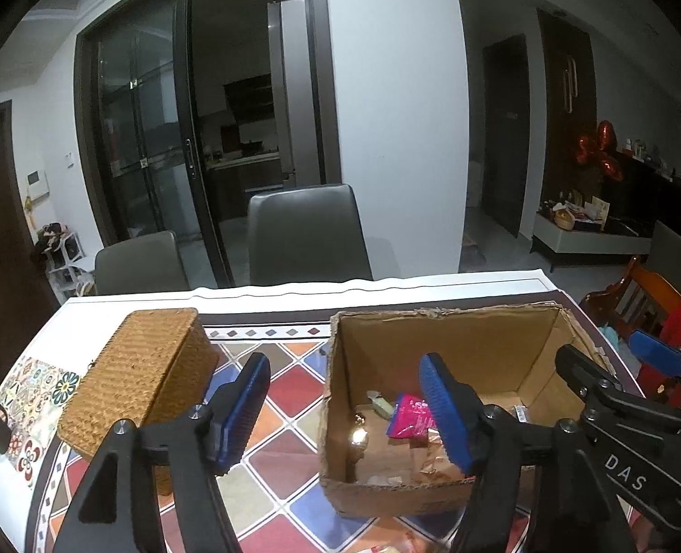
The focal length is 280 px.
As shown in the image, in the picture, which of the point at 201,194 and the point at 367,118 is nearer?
the point at 367,118

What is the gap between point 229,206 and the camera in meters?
3.233

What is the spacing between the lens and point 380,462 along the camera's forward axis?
0.797 ft

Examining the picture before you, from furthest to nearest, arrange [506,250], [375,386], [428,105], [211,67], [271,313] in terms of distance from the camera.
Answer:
[211,67]
[506,250]
[428,105]
[271,313]
[375,386]

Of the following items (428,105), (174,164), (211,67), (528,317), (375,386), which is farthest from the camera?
(211,67)

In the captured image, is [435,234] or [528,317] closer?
[528,317]

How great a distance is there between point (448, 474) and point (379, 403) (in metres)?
0.115

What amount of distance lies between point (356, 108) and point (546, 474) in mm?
1248

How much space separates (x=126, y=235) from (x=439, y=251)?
6.430 feet

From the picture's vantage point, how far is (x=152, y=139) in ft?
3.791

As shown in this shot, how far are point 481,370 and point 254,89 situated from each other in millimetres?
3549

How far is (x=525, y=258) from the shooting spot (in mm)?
2057

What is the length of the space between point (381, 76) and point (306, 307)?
102.9cm

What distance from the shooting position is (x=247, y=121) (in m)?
2.944

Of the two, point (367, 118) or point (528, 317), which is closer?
point (528, 317)

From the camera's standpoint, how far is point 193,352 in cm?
33.2

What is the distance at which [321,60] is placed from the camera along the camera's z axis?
914 millimetres

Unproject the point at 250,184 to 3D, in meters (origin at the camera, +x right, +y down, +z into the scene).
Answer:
(-1.084, -1.119, 3.122)

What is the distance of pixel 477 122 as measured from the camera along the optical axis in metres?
2.699

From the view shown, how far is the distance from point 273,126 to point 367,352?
11.510ft

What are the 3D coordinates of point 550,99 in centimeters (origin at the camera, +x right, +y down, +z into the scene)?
(169.7, -146.9, 143.8)

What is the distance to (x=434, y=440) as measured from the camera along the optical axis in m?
0.225

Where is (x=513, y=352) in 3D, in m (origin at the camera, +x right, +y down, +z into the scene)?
(0.185, 0.080, 0.249)
